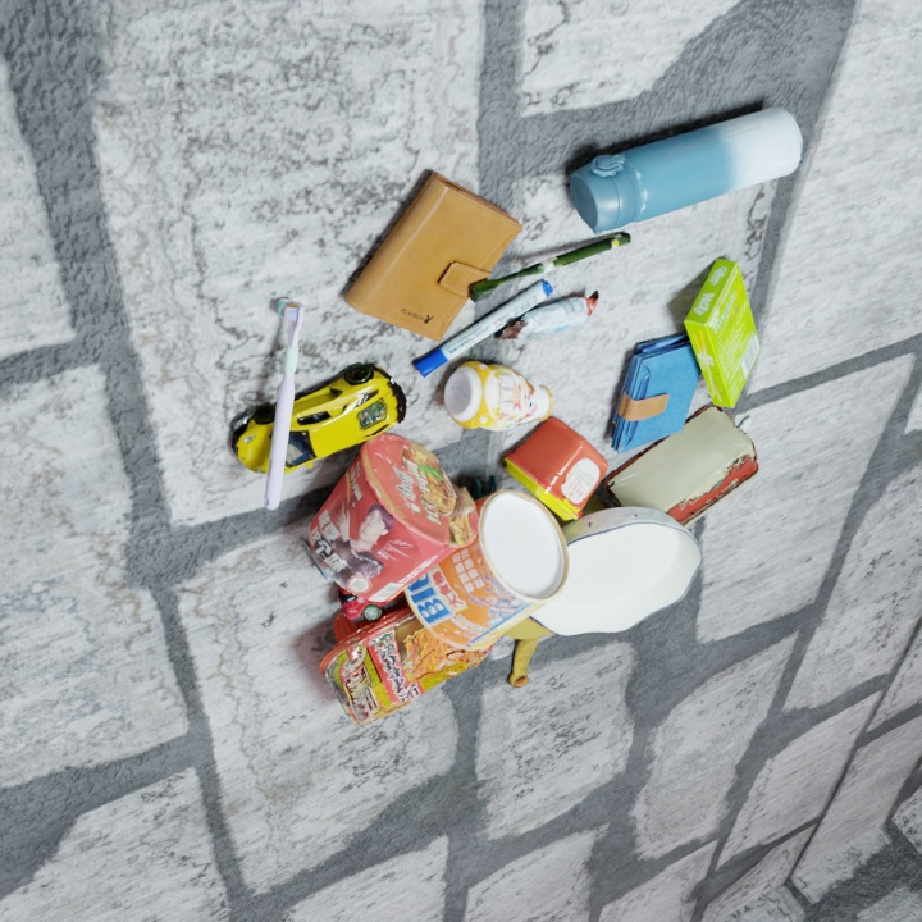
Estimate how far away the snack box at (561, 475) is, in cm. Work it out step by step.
Opposite edges: (510, 447), (584, 513)
Physical size ≈ 10.3 cm
Size in pixels = sqrt((584 - 510)^2 + (513 - 447)^2) = 99 px
Focal length ≈ 1180 px
Distance from the camera = focal length * physical size / size in pixels = 1180 * 10.3 / 99 = 122.8 cm
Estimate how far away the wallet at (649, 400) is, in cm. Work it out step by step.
Opposite edges: (674, 334), (640, 447)
Physical size ≈ 12.8 cm
Size in pixels = sqrt((674 - 640)^2 + (447 - 334)^2) = 118 px
Distance from the camera = focal length * physical size / size in pixels = 1180 * 12.8 / 118 = 128.0 cm
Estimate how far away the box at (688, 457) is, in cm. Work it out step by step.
Opposite edges: (610, 506), (732, 418)
Physical size ≈ 17.3 cm
Size in pixels = sqrt((732 - 610)^2 + (506 - 418)^2) = 150 px
Distance from the camera = focal length * physical size / size in pixels = 1180 * 17.3 / 150 = 136.1 cm
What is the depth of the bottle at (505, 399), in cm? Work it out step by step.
Opposite edges: (443, 392), (554, 401)
Physical size ≈ 10.6 cm
Size in pixels = sqrt((554 - 443)^2 + (401 - 392)^2) = 111 px
Distance from the camera = focal length * physical size / size in pixels = 1180 * 10.6 / 111 = 112.7 cm
